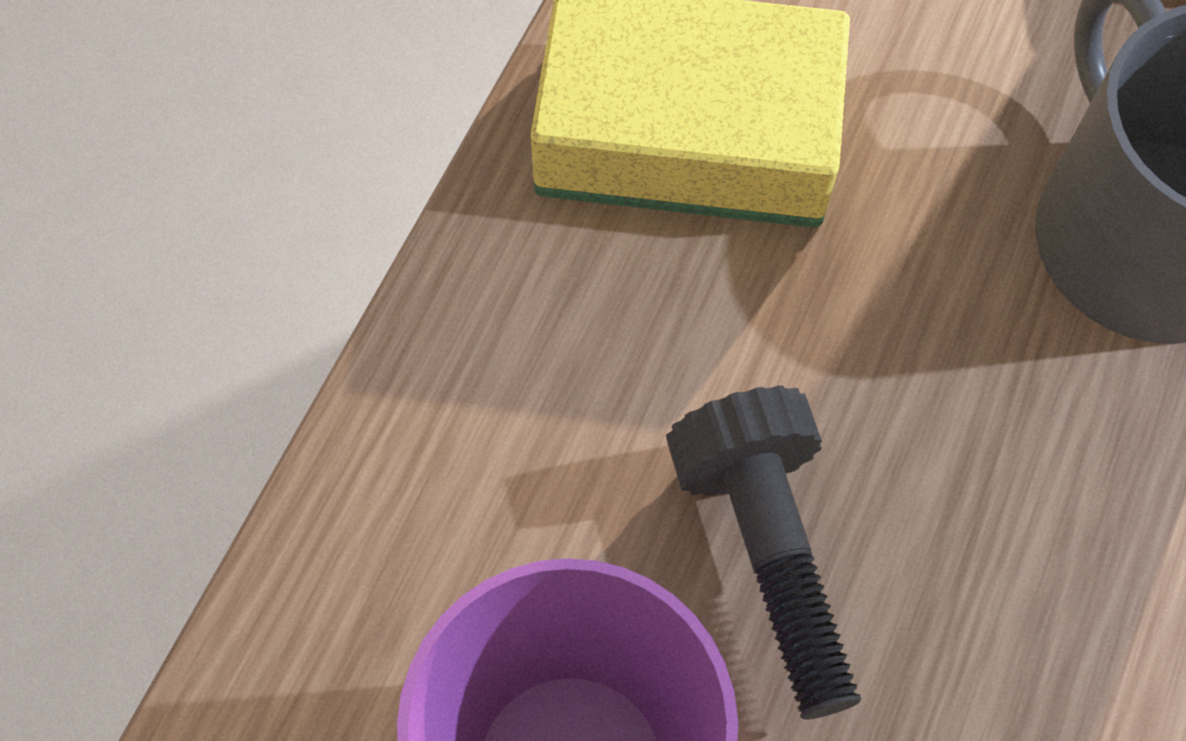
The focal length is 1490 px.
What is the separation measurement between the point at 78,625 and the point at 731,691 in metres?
1.107

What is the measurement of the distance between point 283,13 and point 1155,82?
1284mm

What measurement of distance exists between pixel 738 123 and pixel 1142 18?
0.138 meters

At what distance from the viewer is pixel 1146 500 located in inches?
19.81

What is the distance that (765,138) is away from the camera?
514mm

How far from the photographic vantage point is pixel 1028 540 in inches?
19.58

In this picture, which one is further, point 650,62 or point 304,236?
point 304,236

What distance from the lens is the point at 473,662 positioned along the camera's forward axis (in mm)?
431

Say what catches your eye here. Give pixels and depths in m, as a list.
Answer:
- sponge [692,107]: 0.519 m

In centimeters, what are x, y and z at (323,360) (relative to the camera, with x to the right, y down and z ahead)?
(-26.7, -1.0, 147.8)

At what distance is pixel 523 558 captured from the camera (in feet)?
1.621

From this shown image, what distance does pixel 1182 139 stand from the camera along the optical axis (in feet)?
1.808

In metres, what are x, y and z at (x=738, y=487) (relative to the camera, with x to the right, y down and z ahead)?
(0.046, 0.037, 0.472)

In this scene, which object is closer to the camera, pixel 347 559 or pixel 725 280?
pixel 347 559

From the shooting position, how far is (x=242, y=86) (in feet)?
5.281

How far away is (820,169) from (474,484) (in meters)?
0.159

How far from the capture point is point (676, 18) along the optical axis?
53.5cm

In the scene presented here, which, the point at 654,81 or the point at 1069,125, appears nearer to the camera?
the point at 654,81
